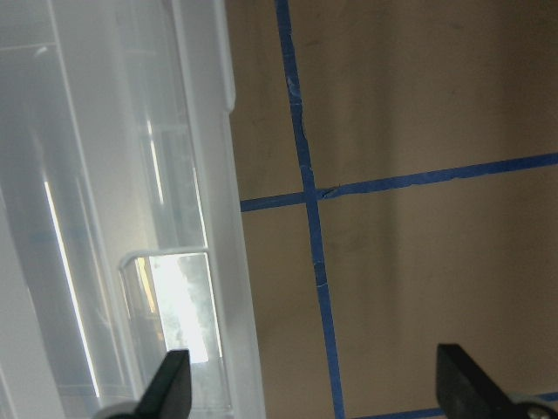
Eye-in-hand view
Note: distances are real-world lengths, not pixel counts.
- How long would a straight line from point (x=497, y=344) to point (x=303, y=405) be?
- ~19.6cm
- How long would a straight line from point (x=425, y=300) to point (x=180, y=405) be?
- ~29.0cm
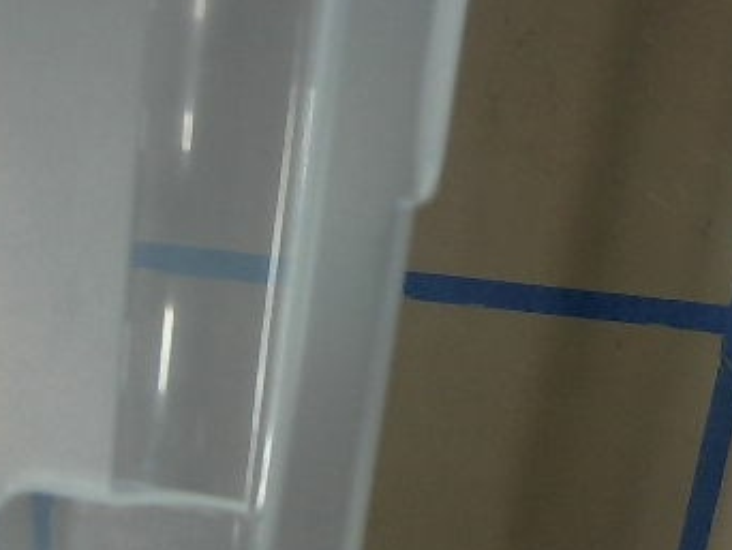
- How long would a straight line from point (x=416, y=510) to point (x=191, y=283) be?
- ~11.3cm
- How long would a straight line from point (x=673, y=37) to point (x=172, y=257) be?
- ~17.5cm
